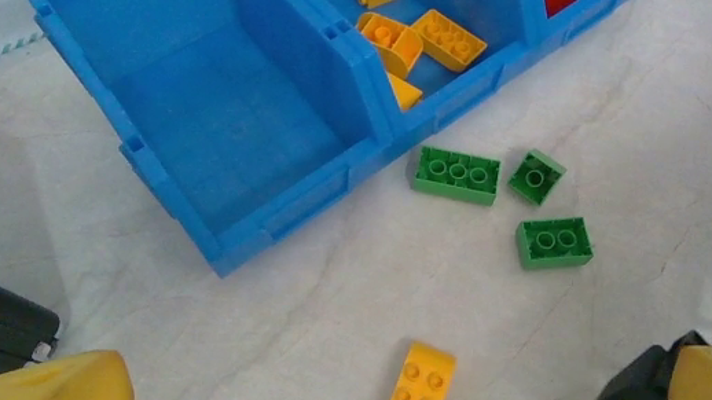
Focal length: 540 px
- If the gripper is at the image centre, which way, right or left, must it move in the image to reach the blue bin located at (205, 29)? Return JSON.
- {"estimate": "left"}
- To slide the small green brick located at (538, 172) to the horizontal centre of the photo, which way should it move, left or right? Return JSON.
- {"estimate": "left"}
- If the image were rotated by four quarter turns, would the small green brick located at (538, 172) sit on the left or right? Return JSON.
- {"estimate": "right"}
